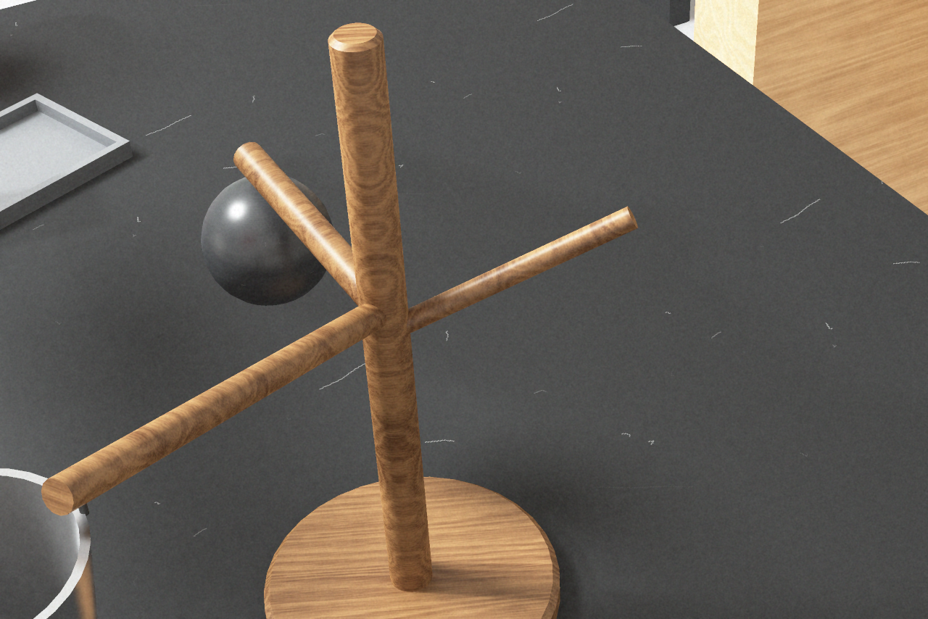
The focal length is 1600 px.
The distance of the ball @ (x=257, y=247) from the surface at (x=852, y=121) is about 61.4 inches.
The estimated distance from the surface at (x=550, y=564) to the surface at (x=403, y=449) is 4.0 inches.
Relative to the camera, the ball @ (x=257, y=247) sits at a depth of 26.0 inches.
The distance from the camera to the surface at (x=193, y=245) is 36.5 inches.
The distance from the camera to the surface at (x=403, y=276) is 23.4 inches.
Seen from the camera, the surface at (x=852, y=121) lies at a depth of 82.2 inches.
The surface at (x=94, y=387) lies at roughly 32.7 inches from the camera.
